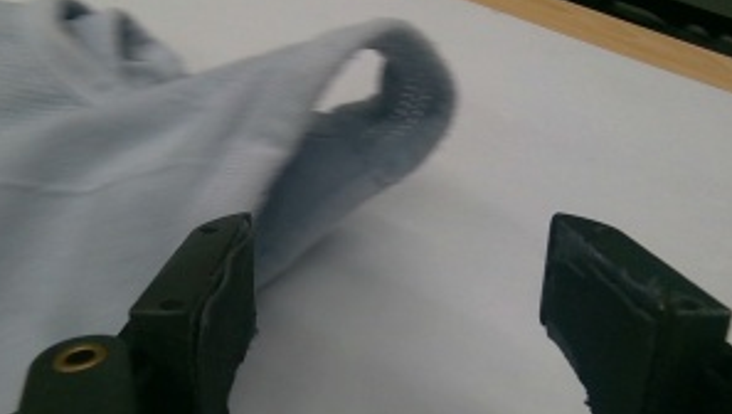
How far back from the lens is the spot at (250, 40)? Measure in cm. A rough figure will do.
Answer:
29 centimeters
Work out how far the spot at (353, 255) is from the camera's viewpoint. Measure in cm. A rough figure will do.
Answer:
20 centimeters
Quick one: the spot at (654, 365) nearer the lens than the spot at (23, 43)?
Answer:
yes
Camera-wise, the spot at (425, 210) or the spot at (255, 383), which is closer?
Answer:
the spot at (255, 383)
What is the true 3D distance from the spot at (353, 255) to the spot at (250, 40)? Measure in cm. A rough figure will do.
Answer:
15 centimeters
